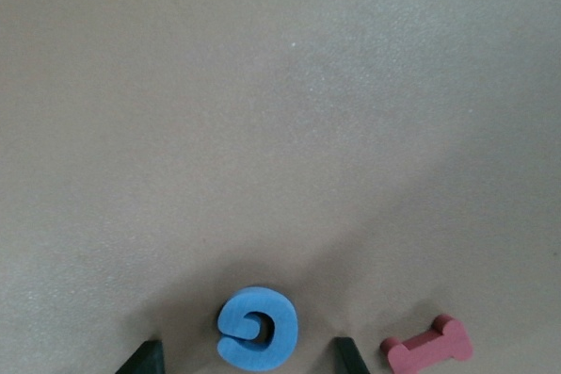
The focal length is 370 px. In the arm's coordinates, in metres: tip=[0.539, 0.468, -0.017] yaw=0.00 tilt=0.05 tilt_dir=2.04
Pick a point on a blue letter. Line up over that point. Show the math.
Blue letter: at (258, 328)
Where the gripper would land: (246, 349)
Offset right in the image ≈ 0.007 m
Offset up in the image ≈ 0.018 m
Image right, in the arm's axes = (cos(yaw), sin(yaw)) = (cos(0.00), sin(0.00)) = (1.000, 0.000)
Image up, in the arm's axes = (-sin(yaw), cos(yaw)) = (0.000, 1.000)
Move = offset right × image right + offset up × image up = 0.007 × (1.000, 0.000) + 0.018 × (0.000, 1.000) = (0.007, 0.018) m
New position = tip + move = (0.539, 0.468) + (0.007, 0.018) = (0.546, 0.486) m
Length of the move = √(0.007² + 0.018²) = 0.019 m
Lined up before moving (within 0.02 m)? 0.019 < 0.02, so yes
